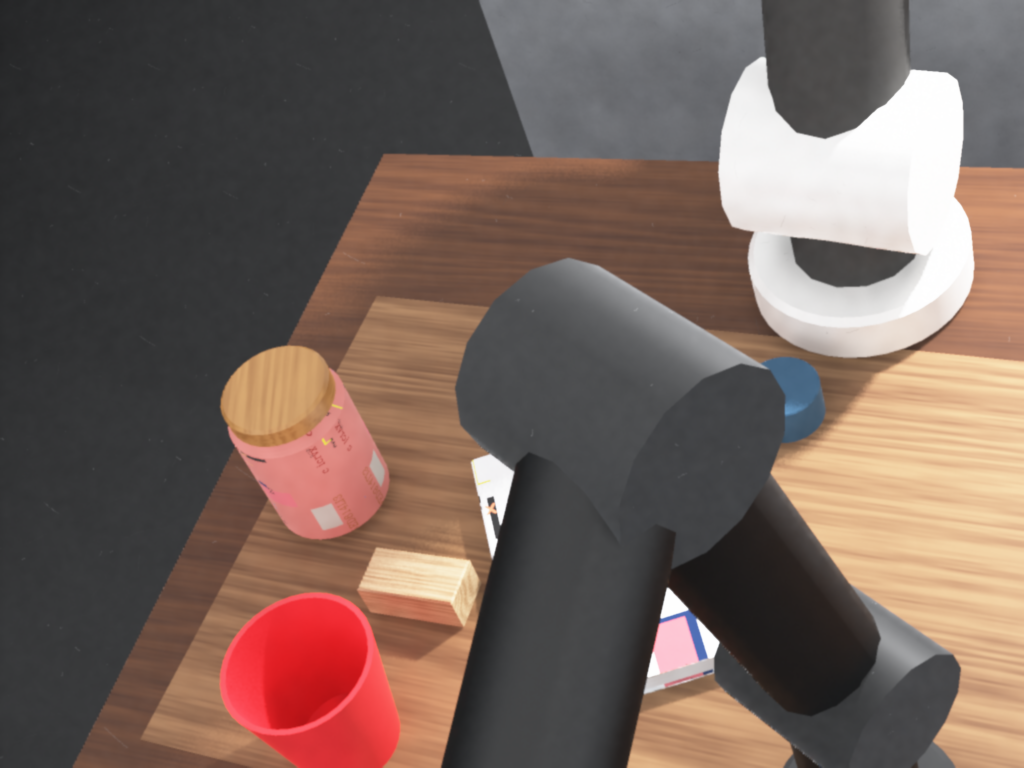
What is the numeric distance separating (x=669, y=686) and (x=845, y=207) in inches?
10.91

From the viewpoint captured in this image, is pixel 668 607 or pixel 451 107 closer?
pixel 668 607

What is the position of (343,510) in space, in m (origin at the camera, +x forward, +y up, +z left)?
(0.991, -0.075, 0.100)

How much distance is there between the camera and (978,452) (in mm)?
927

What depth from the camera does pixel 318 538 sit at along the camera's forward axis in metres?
1.007

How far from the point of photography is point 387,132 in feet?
8.327

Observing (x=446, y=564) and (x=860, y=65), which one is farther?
(x=446, y=564)

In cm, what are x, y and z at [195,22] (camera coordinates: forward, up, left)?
(287.9, 62.3, 54.5)

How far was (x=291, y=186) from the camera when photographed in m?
2.517

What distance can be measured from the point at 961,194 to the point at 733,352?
2.044 ft

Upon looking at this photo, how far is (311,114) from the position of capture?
2619 millimetres

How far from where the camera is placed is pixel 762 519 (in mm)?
544

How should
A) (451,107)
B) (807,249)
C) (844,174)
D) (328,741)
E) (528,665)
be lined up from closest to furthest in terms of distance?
(528,665)
(328,741)
(844,174)
(807,249)
(451,107)

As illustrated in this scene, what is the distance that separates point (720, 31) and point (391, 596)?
2.005ft

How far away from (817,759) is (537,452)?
25.0cm

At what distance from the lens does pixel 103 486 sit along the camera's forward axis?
7.267 ft

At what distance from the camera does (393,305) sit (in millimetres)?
1131

